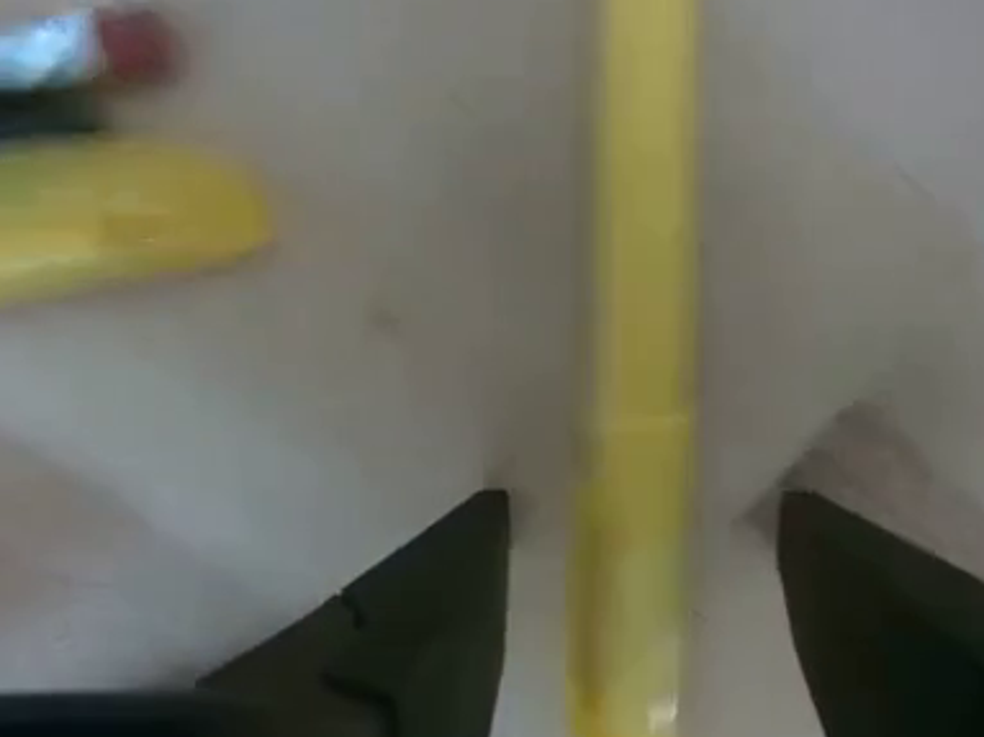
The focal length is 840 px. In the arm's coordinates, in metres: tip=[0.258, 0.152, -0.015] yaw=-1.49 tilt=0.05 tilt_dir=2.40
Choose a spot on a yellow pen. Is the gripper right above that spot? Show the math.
Yellow pen: pixel (638, 299)
Going straight down, the gripper lands at: (648, 526)
Gap right in the image ≈ -0.002 m
Gap up in the image ≈ 0.030 m
Image right, in the arm's axes = (cos(yaw), sin(yaw)) = (cos(-1.49), sin(-1.49)) = (0.081, -0.997)
Image up, in the arm's axes = (-sin(yaw), cos(yaw)) = (0.997, 0.081)
Move = gap right × image right + gap up × image up = -0.002 × (0.081, -0.997) + 0.030 × (0.997, 0.081) = (0.030, 0.004) m
Target = tip + move = (0.258, 0.152) + (0.030, 0.004) = (0.288, 0.156) m
Distance to move = √(0.030² + 0.004²) = 0.030 m
Lined up (within 0.02 m)? 0.030 ≥ 0.02, so no
